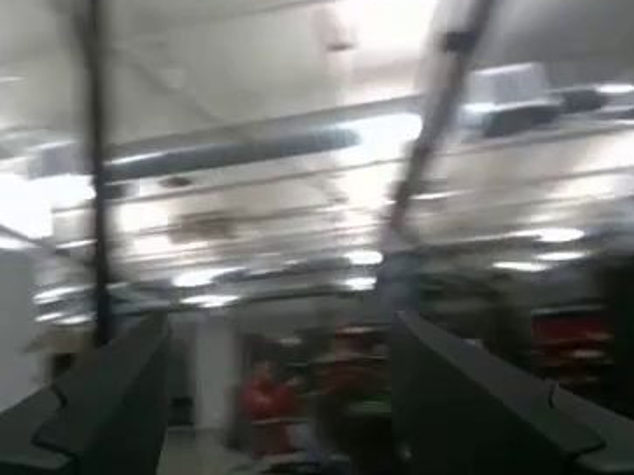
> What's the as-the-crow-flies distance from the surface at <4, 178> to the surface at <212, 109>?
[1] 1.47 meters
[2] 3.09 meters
[1]
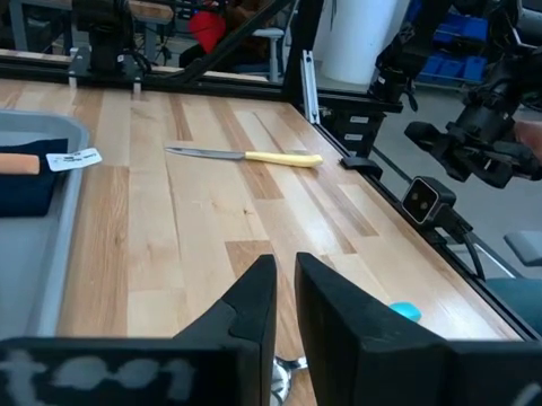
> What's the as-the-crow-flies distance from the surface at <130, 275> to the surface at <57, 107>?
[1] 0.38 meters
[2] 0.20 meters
[1]
